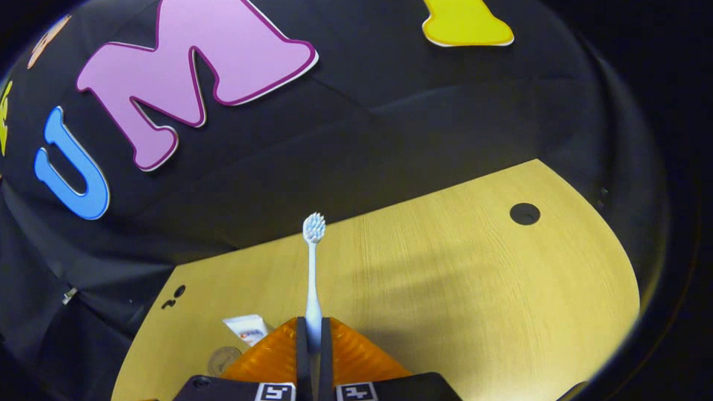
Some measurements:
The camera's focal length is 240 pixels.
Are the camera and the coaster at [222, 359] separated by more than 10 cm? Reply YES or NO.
YES
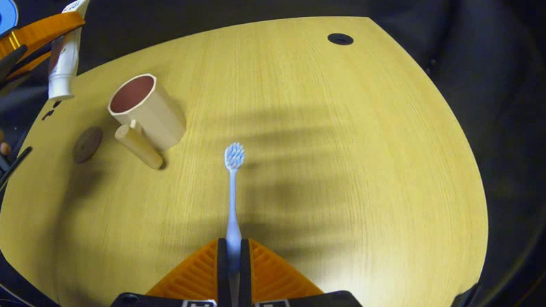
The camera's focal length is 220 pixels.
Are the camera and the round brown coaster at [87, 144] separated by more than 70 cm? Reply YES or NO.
NO
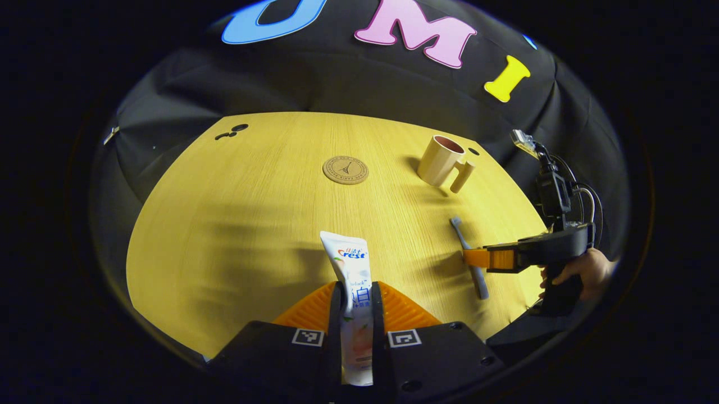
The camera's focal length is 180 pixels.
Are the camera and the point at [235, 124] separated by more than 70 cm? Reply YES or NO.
NO
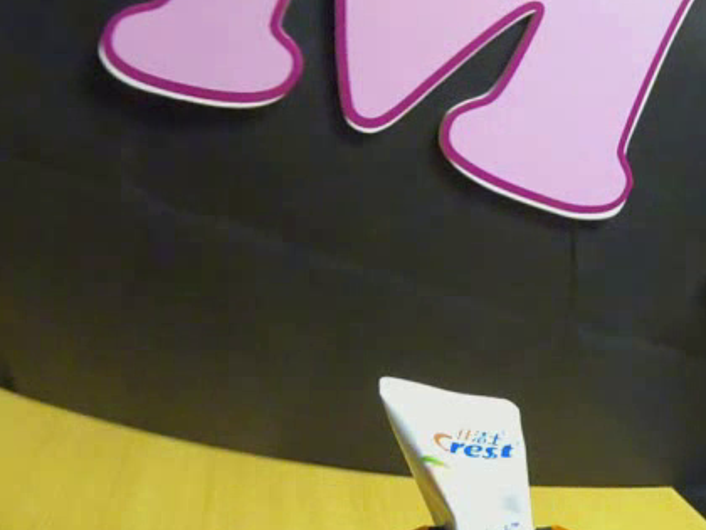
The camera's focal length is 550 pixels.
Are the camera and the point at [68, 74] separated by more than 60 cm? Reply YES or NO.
NO
